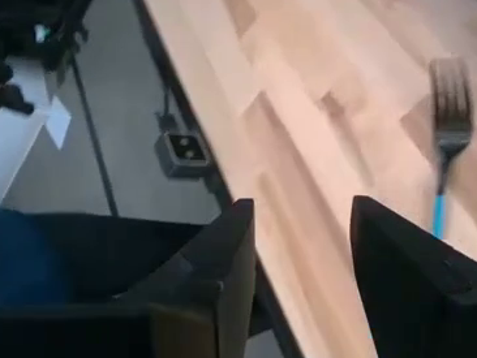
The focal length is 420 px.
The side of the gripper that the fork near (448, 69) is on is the right.
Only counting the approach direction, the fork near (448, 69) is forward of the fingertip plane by 212 mm.
